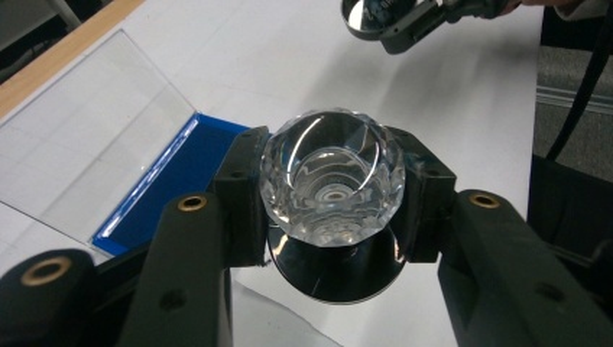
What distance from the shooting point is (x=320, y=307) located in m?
0.19

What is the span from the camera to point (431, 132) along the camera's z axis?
260mm

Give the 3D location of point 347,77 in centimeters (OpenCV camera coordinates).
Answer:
(4.0, -9.5, 30.8)

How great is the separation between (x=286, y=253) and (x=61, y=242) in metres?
0.23

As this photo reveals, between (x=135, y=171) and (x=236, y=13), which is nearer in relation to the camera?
(x=135, y=171)

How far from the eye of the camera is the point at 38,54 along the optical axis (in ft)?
4.91

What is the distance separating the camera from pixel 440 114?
0.882 ft

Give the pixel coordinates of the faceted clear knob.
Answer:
(331, 177)

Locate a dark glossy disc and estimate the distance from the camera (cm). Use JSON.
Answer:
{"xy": [340, 272], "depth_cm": 9.8}

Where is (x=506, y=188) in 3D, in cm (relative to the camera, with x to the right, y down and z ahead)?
(14.4, 1.1, 22.4)

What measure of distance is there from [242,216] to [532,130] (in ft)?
0.87

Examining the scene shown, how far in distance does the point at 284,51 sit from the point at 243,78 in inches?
2.24

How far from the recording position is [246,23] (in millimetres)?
383

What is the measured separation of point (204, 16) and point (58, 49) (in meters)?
0.21

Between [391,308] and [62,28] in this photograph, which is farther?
[62,28]

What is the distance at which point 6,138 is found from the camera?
0.605ft

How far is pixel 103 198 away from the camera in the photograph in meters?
0.26

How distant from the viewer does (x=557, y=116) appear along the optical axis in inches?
40.72

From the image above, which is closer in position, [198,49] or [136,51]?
[136,51]
